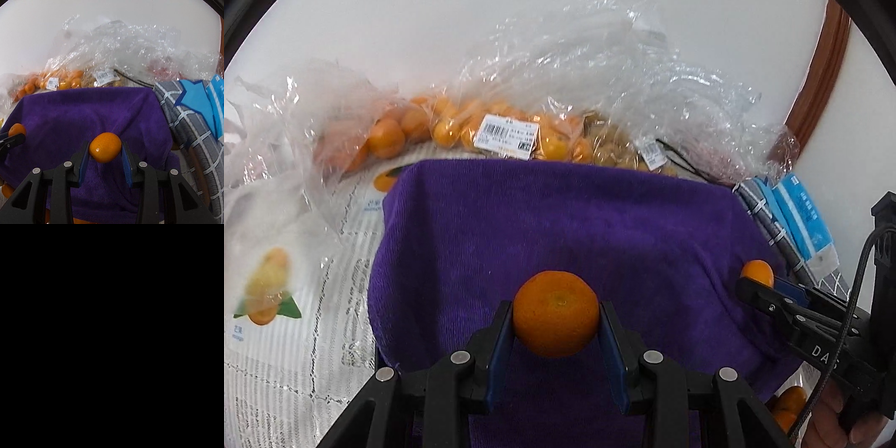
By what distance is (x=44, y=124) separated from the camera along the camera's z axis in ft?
0.610

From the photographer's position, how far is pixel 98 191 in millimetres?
104

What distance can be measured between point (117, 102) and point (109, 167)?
0.117 meters

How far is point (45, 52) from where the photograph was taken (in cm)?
28.8

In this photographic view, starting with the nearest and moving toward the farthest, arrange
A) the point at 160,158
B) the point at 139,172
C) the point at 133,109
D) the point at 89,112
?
the point at 139,172 → the point at 160,158 → the point at 133,109 → the point at 89,112

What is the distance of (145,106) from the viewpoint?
17.4cm

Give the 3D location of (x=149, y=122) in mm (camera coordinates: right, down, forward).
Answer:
(58, 16, 159)

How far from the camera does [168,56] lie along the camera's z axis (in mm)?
242

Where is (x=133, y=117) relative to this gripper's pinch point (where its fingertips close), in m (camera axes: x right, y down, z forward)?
(0.041, -0.034, 0.040)

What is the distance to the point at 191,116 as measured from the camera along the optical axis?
0.121 metres

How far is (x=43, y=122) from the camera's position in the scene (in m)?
0.189

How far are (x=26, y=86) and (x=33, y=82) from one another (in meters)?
0.033

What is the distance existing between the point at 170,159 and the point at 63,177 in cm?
11.0

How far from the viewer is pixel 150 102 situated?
172 millimetres

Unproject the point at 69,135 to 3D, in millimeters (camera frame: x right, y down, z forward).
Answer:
(-71, 40, 166)

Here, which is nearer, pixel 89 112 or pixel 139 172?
pixel 139 172

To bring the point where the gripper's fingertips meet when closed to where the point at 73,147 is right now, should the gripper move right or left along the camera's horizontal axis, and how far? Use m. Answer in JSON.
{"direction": "left", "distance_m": 0.053}

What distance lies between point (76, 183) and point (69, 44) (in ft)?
1.167

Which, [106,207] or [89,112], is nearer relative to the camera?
[106,207]

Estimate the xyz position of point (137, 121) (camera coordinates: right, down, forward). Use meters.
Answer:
(0.042, 0.016, 0.166)

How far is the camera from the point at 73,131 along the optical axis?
0.172m

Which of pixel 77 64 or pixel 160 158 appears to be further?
pixel 77 64

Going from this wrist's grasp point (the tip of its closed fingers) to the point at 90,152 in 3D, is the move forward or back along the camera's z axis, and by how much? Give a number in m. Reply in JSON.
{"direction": "back", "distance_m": 0.025}

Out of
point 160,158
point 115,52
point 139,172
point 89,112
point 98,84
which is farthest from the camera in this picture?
point 115,52

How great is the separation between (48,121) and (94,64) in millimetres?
184

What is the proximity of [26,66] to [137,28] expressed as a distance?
0.458 m

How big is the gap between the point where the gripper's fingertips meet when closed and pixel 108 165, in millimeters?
27
